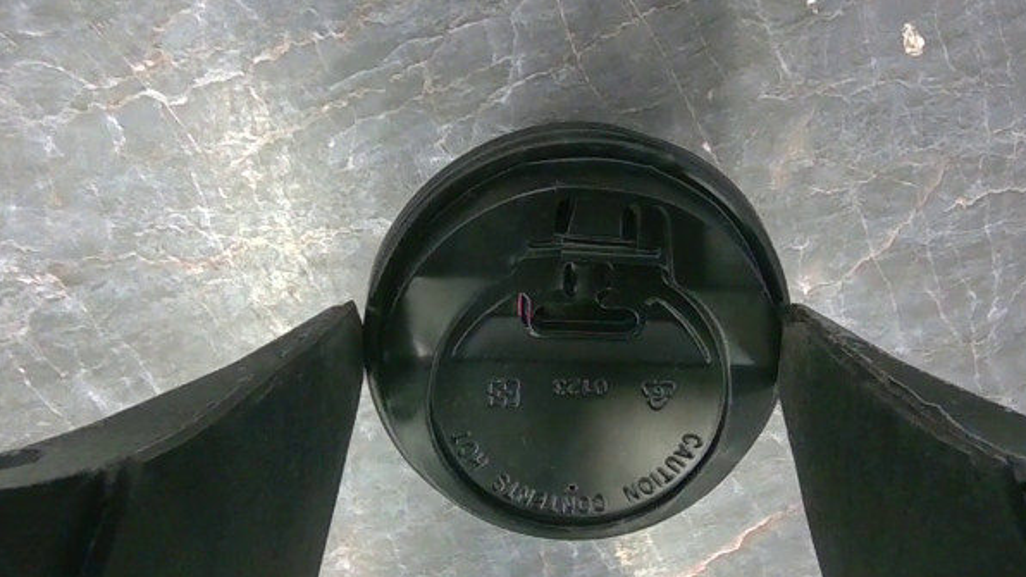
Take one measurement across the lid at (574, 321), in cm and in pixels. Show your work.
Physical size ~ 8.3 cm
Edges: (551, 536), (595, 127)
Size in the image = sqrt((595 - 551)**2 + (536 - 127)**2) = 411 px
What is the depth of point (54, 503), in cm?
6.0
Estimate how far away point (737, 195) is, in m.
0.145
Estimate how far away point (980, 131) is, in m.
0.240
